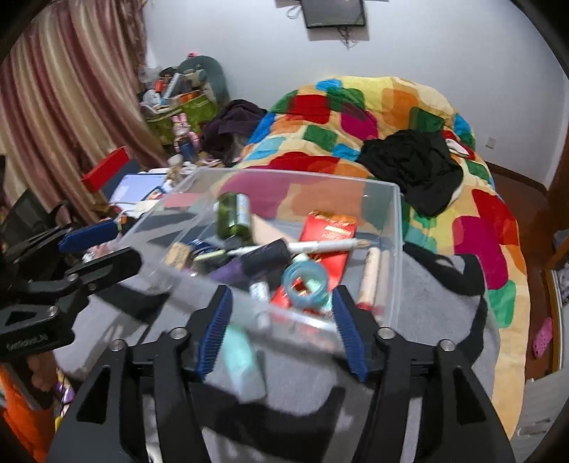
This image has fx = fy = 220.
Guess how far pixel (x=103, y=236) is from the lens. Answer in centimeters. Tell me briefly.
Relative to the camera, pixel (x=103, y=236) sits at a depth of 14.8cm.
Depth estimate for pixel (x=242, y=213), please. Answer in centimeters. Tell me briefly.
Measured from the camera, pixel (x=242, y=213) is 24.5cm away.
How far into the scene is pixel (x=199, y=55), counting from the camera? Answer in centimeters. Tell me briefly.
Pixel (x=199, y=55) is at a depth of 129.4cm.
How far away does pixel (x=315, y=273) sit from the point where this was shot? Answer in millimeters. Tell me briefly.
Pixel (x=315, y=273) appears at a camera distance of 182mm.
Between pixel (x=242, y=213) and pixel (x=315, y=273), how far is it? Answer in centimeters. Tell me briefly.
Pixel (x=315, y=273) and pixel (x=242, y=213) are 11.2cm apart.
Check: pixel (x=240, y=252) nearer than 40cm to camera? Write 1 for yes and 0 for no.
1
